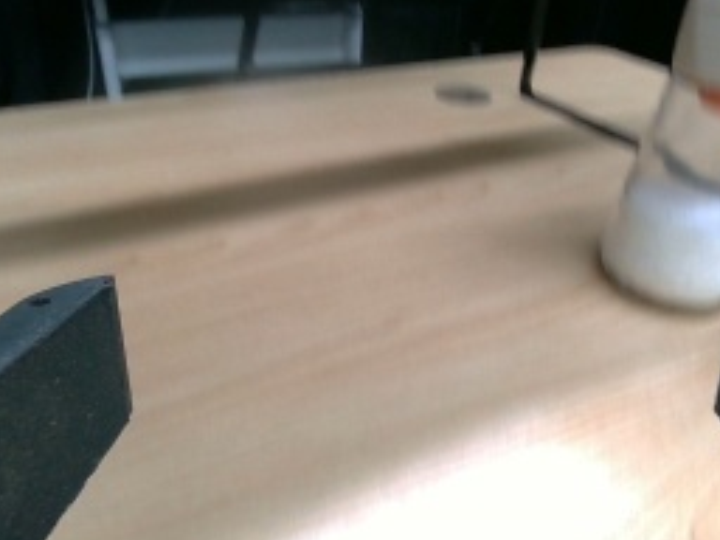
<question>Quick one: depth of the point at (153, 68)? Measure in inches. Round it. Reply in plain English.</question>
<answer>The point at (153, 68) has a depth from the camera of 65 inches.</answer>
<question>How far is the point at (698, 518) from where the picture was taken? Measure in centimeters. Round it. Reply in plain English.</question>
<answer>The depth of the point at (698, 518) is 15 centimeters.</answer>
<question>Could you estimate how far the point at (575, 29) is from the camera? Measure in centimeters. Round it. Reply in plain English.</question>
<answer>The point at (575, 29) lies at roughly 137 centimeters from the camera.</answer>
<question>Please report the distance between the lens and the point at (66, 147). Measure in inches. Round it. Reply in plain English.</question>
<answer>The z-distance from the camera to the point at (66, 147) is 12 inches.</answer>
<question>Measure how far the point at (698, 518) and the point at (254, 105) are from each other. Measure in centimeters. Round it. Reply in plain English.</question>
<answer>Straight-line distance, the point at (698, 518) to the point at (254, 105): 32 centimeters.</answer>
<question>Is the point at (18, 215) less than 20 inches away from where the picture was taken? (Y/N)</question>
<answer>Y</answer>
